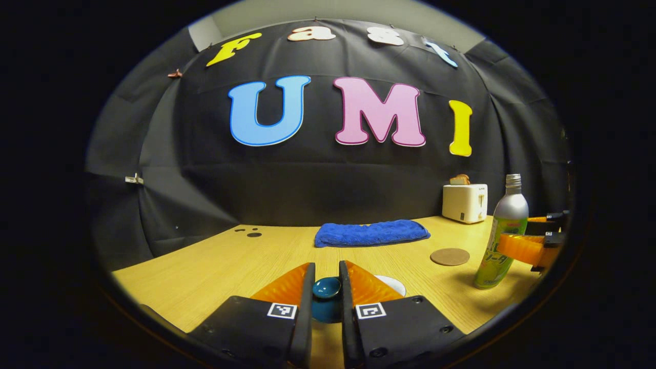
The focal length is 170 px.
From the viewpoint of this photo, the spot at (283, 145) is 56.1 cm away.
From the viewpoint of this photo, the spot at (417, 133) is 55.1 cm away.
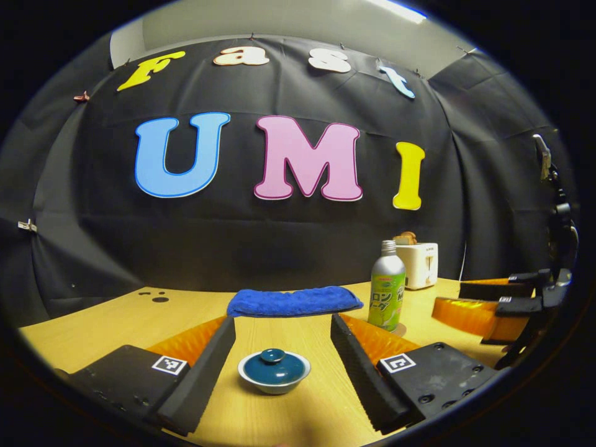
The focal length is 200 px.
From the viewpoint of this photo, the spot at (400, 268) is 28.5 cm away.
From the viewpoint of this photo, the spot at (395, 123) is 70.9 cm away.
